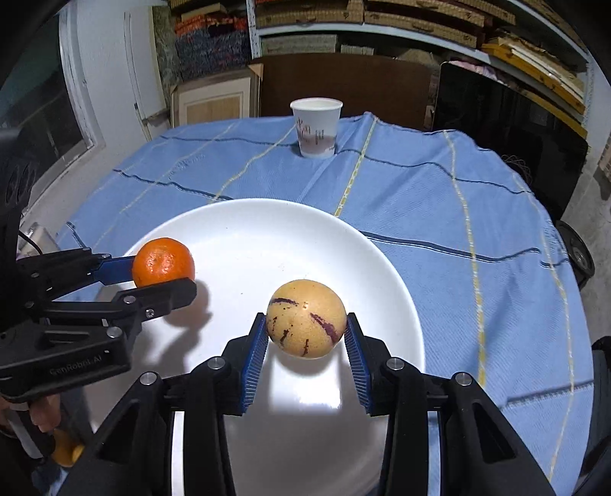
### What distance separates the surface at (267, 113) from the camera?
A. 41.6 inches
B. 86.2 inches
A.

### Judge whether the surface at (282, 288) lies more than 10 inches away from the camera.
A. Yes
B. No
B.

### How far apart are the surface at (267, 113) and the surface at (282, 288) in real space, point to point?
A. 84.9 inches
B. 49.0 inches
B.

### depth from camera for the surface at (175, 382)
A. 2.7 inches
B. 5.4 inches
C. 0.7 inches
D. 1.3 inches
A.

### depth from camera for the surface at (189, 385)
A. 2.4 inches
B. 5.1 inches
A.

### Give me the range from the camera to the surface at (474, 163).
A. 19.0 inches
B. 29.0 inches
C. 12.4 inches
C.

